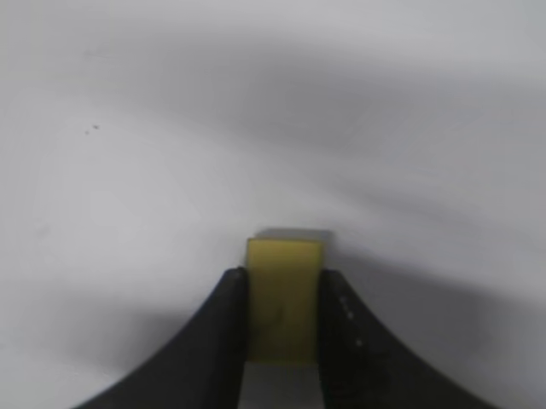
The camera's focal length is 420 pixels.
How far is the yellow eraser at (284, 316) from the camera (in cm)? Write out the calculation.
Physical span ~ 3.3 cm
Edges: (284, 239), (284, 364)
Apparent span = 364 - 239 = 125 px
Depth = focal length * physical span / apparent span = 420 * 3.3 / 125 = 11.1 cm
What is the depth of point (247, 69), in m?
0.13
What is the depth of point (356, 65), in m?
0.13
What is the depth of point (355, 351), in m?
0.08
